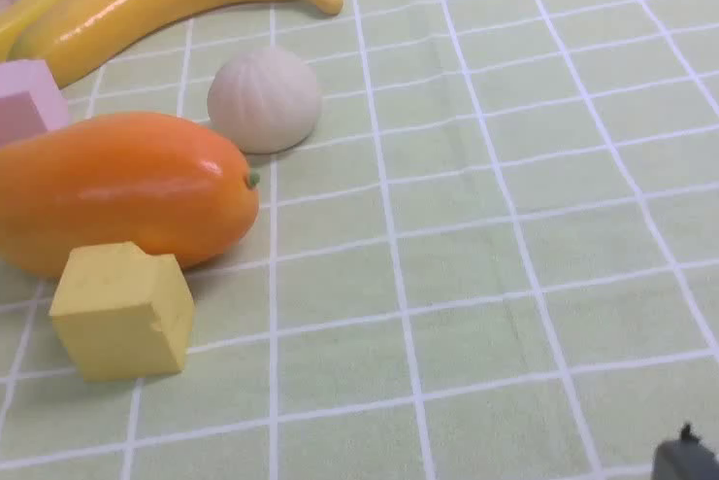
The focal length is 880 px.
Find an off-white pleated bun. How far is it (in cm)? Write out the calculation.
Pixel: (264, 98)
Endpoints: (221, 67), (311, 134)
Span in pixels = √((311 - 221)² + (134 - 67)²) = 112 px
Real span ≈ 5.0 cm
Depth = focal length · real span / span in pixels = 880 · 5.0 / 112 = 39.3 cm
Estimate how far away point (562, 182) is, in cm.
36.6
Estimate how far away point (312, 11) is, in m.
0.507
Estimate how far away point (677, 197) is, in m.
0.349
